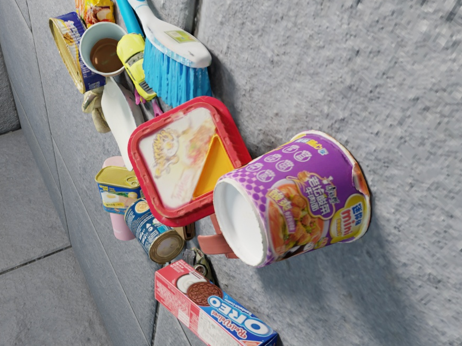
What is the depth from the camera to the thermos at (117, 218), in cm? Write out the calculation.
Edges: (113, 156), (125, 241)
Physical size across the line of sight ≈ 19.0 cm
Apparent size = √((125 − 113)² + (241 − 156)²) = 86 px
Focal length ≈ 480 px
Depth = focal length × physical size / apparent size = 480 × 19.0 / 86 = 106.0 cm
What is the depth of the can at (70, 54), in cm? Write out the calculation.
Edges: (62, 14), (92, 89)
Physical size across the line of sight ≈ 14.5 cm
Apparent size = √((92 − 62)² + (89 − 14)²) = 81 px
Depth = focal length × physical size / apparent size = 480 × 14.5 / 81 = 85.9 cm
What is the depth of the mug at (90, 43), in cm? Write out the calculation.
Edges: (104, 21), (104, 76)
Physical size across the line of sight ≈ 8.8 cm
Apparent size = 76 − 21 = 55 px
Depth = focal length × physical size / apparent size = 480 × 8.8 / 55 = 76.8 cm
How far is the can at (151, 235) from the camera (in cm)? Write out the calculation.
Edges: (127, 208), (175, 257)
Physical size across the line of sight ≈ 12.6 cm
Apparent size = √((175 − 127)² + (257 − 208)²) = 69 px
Depth = focal length × physical size / apparent size = 480 × 12.6 / 69 = 87.7 cm
